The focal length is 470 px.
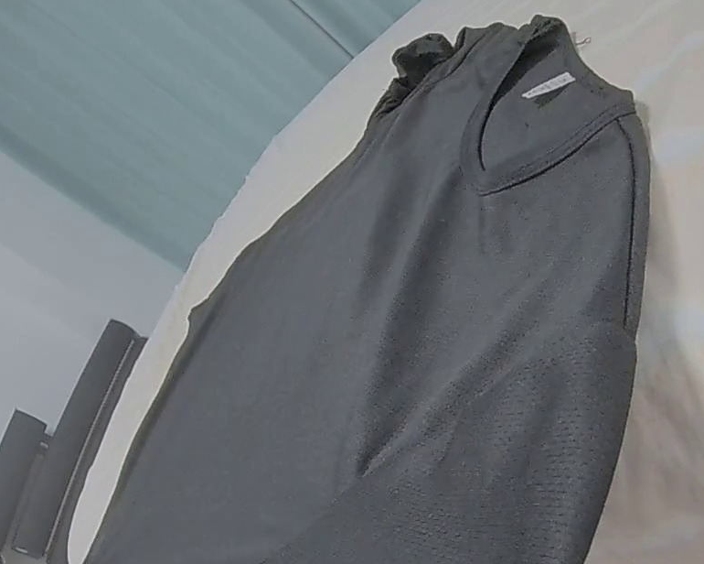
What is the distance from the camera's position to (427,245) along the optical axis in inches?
9.38

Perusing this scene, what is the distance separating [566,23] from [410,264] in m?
0.252

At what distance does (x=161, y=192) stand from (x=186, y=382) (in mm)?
2271

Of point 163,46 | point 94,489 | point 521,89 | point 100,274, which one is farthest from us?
point 100,274

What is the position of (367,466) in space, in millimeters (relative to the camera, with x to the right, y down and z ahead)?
(4, 72, 183)

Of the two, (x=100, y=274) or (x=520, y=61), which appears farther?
(x=100, y=274)

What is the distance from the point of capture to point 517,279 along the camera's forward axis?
17.5 cm

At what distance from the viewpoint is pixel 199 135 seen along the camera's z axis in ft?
7.441

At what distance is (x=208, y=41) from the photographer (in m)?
1.931

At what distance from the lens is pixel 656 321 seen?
0.398ft

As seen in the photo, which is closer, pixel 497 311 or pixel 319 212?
pixel 497 311

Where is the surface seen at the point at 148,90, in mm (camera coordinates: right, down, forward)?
(-929, -856, 2144)

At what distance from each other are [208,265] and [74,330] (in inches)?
72.03

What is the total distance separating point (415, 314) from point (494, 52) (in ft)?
0.829

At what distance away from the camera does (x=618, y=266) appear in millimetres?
134

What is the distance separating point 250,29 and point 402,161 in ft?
5.957

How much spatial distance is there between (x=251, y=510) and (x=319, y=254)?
0.639 feet

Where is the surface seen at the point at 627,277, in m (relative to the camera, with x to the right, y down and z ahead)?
(0.084, -0.004, 0.131)

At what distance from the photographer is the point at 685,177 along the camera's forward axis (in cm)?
14.3

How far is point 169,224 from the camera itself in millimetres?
2722

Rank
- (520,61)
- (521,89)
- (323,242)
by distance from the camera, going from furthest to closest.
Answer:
(323,242) → (520,61) → (521,89)

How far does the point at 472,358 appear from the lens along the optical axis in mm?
165

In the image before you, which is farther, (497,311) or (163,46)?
(163,46)
